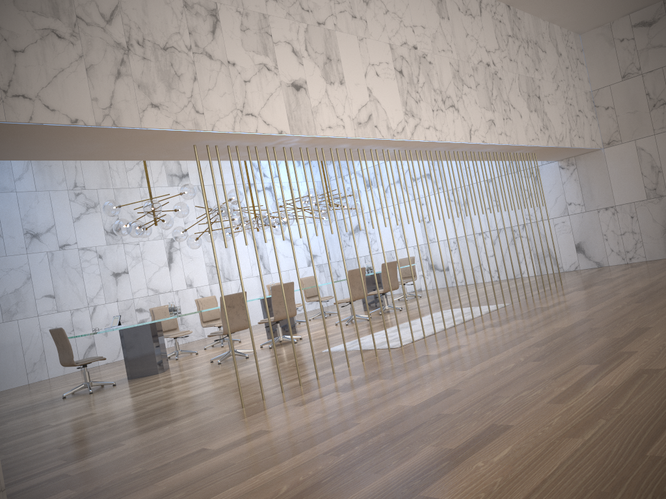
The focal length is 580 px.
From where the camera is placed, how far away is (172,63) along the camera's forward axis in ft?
16.3

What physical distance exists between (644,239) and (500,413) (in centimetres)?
998

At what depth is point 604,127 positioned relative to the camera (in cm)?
1222

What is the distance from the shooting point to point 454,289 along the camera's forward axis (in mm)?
14233

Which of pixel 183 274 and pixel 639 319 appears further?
pixel 183 274

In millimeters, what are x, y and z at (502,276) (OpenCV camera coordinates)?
(4179, 666, 14228)

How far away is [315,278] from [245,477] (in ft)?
9.76

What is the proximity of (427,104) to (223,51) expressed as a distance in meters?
3.26

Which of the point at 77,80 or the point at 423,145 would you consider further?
the point at 423,145

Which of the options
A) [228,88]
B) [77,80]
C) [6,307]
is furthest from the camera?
[6,307]

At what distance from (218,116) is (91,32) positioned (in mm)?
1215

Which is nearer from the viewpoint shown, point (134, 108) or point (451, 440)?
point (451, 440)

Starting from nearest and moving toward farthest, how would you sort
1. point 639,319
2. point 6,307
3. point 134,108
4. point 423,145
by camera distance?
point 134,108, point 639,319, point 423,145, point 6,307

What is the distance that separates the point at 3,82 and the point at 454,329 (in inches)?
226

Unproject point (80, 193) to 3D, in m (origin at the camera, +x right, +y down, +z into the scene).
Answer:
(-5.40, -1.19, 12.32)

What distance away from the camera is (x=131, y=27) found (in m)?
4.73

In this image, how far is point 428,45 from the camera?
7954 millimetres

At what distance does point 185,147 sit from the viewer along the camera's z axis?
5.53m

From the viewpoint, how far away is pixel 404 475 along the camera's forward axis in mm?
2917

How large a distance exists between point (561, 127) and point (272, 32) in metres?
6.99

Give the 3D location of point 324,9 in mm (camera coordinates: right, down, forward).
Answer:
(-99, -2709, 6501)

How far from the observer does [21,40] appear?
4.09m

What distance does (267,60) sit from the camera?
5.76 m
